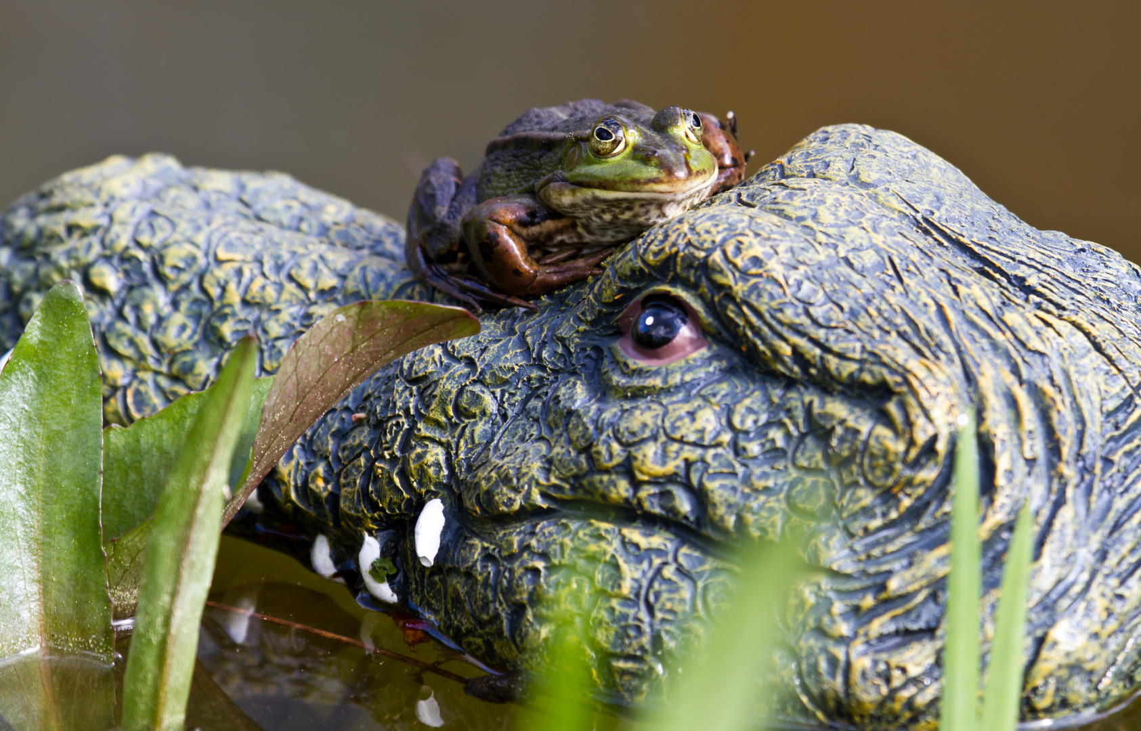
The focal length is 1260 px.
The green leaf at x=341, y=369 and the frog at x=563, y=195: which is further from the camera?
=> frog
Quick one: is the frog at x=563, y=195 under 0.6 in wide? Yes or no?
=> No
